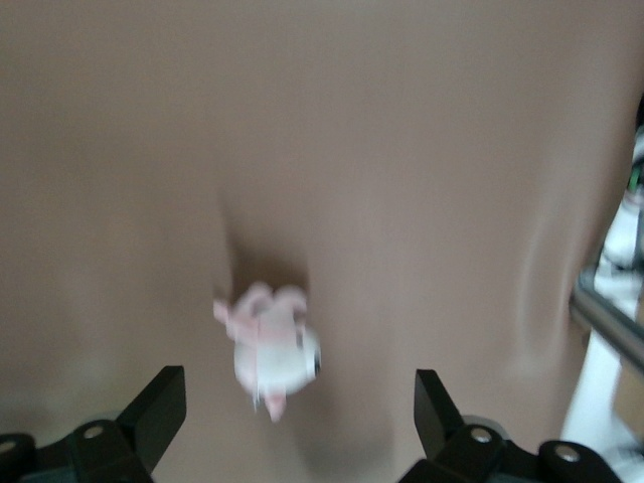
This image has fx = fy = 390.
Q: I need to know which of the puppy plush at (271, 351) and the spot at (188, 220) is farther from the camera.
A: the spot at (188, 220)
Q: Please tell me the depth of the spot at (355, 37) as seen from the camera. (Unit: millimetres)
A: 460 mm
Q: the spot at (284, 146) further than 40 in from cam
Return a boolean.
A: false
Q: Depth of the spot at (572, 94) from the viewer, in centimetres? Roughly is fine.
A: 48 cm
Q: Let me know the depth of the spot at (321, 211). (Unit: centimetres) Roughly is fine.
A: 55 cm
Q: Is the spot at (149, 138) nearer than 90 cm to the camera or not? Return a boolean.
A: true
